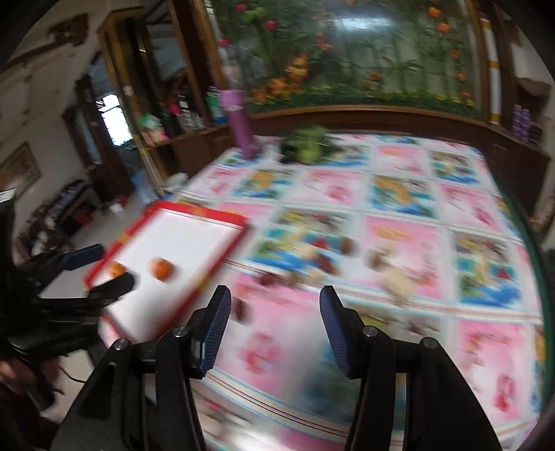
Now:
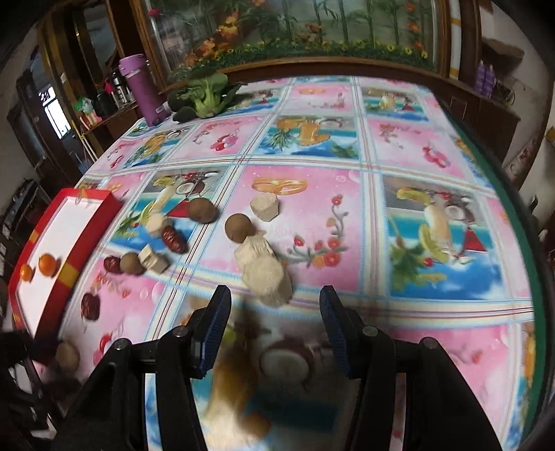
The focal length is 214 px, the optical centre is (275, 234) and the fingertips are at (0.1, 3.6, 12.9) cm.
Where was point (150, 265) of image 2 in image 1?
[309, 282]
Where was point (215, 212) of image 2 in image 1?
[354, 249]
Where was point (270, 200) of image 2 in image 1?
[390, 244]
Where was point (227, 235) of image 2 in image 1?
[368, 265]
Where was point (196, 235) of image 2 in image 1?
[344, 263]
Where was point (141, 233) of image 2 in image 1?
[287, 257]
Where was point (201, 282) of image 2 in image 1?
[360, 295]
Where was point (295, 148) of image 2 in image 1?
[396, 207]
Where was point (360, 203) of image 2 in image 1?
[441, 249]
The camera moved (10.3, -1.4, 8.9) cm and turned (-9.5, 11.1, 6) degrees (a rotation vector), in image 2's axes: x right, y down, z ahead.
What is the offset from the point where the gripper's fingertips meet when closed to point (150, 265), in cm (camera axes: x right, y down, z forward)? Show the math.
Match in image 1: (309, 282)
Lens distortion: too large to triangulate
Depth: about 14.4 cm
Right of the camera: about -9.7 cm
Down from the camera: about 2.4 cm
Offset = (right, down, depth) - fingertips = (-9.7, 2.4, 14.4) - (0.1, 3.6, 12.9) = (-9.8, -1.2, 1.5) cm
Between the fingers? no
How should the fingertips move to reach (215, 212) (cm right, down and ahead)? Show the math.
Match in image 1: (354, 249)
Lens distortion: too large to triangulate
Depth: about 17.8 cm
Right of the camera = (x - centre x) * depth / focal length = (215 - 275) * 17.8 / 214 = -5.0 cm
Down from the camera = (y - centre y) * depth / focal length = (212 - 234) * 17.8 / 214 = -1.8 cm
Offset = (right, down, depth) - fingertips = (-5.0, -1.8, 17.8) - (0.1, 3.6, 12.9) = (-5.1, -5.4, 4.9) cm
Between the fingers? no
